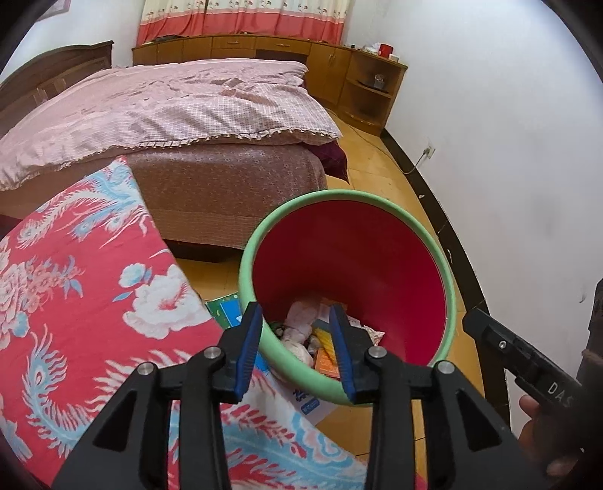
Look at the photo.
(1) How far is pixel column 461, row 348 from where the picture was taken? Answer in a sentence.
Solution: From where the picture was taken, pixel column 461, row 348 is about 0.754 m away.
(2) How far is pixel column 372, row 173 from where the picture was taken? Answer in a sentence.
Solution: From where the picture was taken, pixel column 372, row 173 is about 1.457 m away.
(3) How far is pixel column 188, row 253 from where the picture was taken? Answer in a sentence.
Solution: From where the picture was taken, pixel column 188, row 253 is about 0.729 m away.
